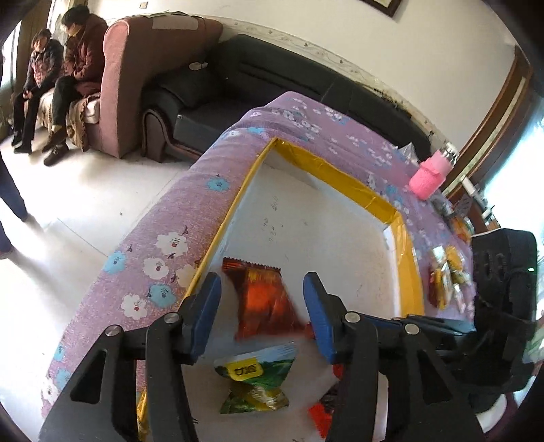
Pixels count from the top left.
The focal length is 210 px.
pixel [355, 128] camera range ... 56 cm.
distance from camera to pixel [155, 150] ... 114 cm.
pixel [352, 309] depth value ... 19 cm.
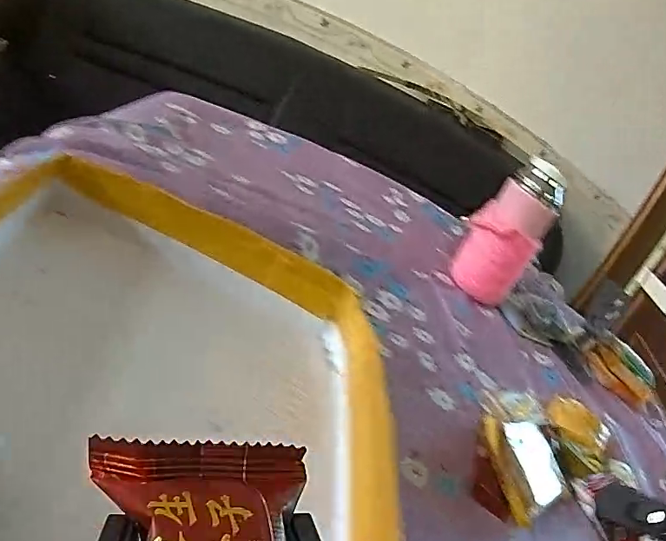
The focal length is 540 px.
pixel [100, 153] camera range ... 39 cm.
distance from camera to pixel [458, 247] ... 75 cm.
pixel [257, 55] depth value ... 151 cm.
